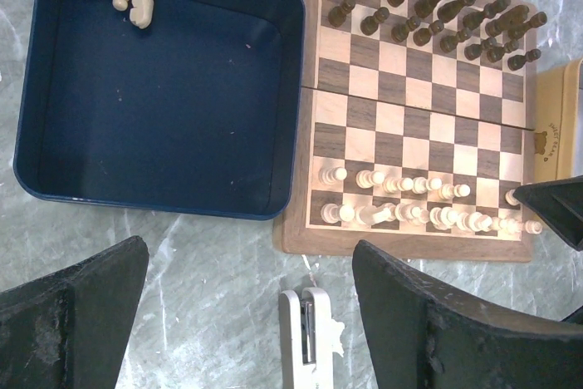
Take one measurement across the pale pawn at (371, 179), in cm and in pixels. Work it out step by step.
Physical size: about 2.6 cm
Edge pixels: (355, 179), (384, 179)
Apparent size = 384 - 355 = 29 px
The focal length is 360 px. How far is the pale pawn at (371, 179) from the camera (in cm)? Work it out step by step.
Distance = focal length * physical size / apparent size = 360 * 2.6 / 29 = 32.3 cm
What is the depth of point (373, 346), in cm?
12.0
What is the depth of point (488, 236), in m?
0.37
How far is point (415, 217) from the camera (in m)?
0.30
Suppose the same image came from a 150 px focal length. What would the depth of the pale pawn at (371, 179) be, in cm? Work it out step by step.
Distance = focal length * physical size / apparent size = 150 * 2.6 / 29 = 13.4 cm
